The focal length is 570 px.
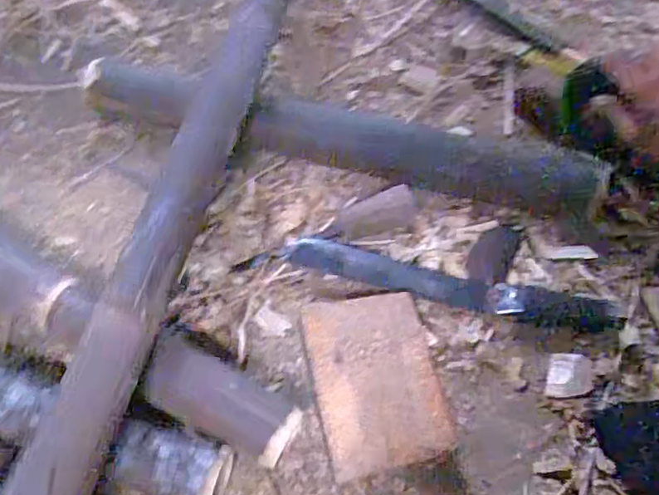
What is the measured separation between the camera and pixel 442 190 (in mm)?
684

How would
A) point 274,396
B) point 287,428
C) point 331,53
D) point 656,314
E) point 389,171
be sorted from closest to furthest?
point 287,428 → point 274,396 → point 656,314 → point 389,171 → point 331,53

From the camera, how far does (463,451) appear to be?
544 mm

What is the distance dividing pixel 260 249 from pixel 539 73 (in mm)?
421

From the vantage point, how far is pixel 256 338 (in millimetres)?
589

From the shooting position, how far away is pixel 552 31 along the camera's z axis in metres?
0.814

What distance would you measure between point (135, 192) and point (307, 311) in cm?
26.4

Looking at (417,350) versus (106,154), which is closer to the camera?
(417,350)

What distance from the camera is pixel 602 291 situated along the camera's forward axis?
0.634 meters

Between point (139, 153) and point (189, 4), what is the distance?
0.301 meters

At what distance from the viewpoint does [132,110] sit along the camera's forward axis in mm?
711

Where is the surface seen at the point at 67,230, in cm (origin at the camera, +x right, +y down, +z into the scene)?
(-30.1, -2.0, 63.7)

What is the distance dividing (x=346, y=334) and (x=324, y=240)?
12.1 centimetres

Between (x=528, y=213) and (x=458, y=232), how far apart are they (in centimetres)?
8.1

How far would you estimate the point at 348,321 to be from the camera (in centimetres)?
56.5

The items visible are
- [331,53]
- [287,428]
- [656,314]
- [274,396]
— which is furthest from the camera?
[331,53]

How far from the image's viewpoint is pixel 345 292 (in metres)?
0.622

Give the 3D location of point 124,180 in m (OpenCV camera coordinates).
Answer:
(-0.246, -0.080, 0.672)

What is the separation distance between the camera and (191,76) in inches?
30.23

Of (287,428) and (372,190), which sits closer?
(287,428)

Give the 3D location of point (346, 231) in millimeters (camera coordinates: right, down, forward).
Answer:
(18, -17, 644)

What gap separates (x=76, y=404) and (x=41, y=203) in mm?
283

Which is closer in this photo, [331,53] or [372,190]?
[372,190]
